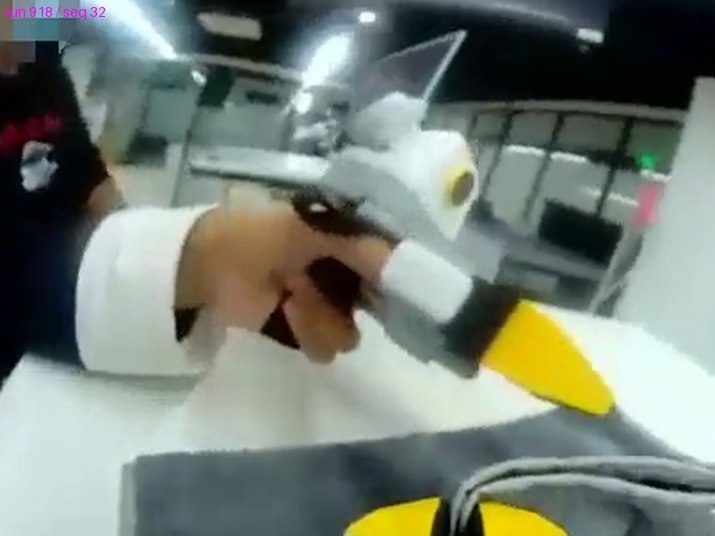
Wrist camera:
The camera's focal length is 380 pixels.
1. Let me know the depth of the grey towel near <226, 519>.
5.3 inches, roughly.
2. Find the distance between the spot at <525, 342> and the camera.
Estimated at 4.9 inches.
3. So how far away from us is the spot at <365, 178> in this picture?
It's about 7.6 inches away.
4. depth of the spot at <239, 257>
Roughly 7.9 inches.
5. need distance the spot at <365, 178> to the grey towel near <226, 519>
Straight line: 6.9 inches.
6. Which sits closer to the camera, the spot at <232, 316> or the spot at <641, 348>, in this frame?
Should be the spot at <232, 316>.
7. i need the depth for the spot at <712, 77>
Its depth is about 64.3 inches.
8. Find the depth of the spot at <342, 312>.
Somewhere near 8.1 inches.
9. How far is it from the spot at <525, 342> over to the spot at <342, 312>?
Somewhere around 4.2 inches.
